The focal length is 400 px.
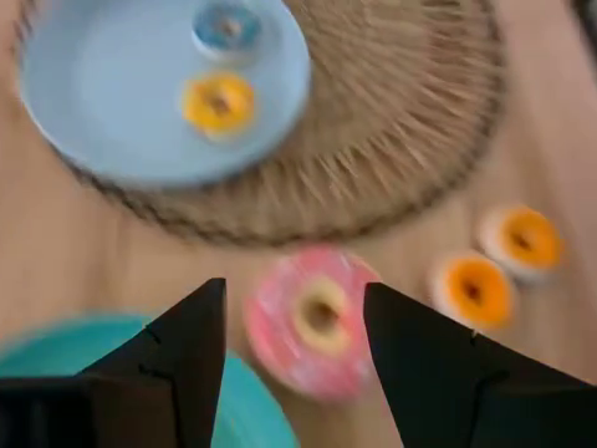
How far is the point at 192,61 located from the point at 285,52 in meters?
0.068

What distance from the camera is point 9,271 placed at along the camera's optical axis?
0.228 meters

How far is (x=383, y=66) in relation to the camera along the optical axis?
318 millimetres

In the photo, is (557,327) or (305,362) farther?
(557,327)

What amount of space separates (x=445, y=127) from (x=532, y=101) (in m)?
0.085

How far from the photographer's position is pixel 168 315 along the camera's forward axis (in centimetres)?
7.9

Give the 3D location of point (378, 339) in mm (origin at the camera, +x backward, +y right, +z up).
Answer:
(-97, 19, -27)

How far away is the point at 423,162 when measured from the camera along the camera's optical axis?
0.292 metres

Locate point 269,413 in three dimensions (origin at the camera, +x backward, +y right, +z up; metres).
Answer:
(-0.208, -0.016, -0.099)

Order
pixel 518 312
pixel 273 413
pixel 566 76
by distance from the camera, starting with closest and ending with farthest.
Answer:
pixel 273 413 → pixel 518 312 → pixel 566 76

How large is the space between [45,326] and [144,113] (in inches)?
5.90

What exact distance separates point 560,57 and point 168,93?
321 mm

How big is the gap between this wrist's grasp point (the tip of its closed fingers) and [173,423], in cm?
5.6

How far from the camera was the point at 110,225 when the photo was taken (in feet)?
0.811

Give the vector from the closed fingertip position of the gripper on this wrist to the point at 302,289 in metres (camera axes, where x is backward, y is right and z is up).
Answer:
(-0.116, 0.001, -0.016)

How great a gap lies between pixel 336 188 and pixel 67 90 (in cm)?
19.6

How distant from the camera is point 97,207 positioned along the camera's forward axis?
0.820 ft

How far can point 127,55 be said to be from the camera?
0.930 feet

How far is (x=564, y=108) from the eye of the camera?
0.334 m

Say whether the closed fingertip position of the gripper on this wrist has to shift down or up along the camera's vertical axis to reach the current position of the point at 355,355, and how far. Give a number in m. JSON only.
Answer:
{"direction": "down", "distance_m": 0.049}

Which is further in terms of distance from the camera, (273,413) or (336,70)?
(336,70)

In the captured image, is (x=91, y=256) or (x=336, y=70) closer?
(x=91, y=256)

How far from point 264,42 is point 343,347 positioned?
0.710 ft

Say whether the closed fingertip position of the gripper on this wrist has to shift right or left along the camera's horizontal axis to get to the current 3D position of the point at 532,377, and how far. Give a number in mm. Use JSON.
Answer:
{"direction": "right", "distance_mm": 35}

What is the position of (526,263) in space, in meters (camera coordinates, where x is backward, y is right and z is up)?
(-0.263, 0.142, -0.025)

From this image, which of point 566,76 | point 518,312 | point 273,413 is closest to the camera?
point 273,413

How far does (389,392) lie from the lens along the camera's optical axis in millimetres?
92
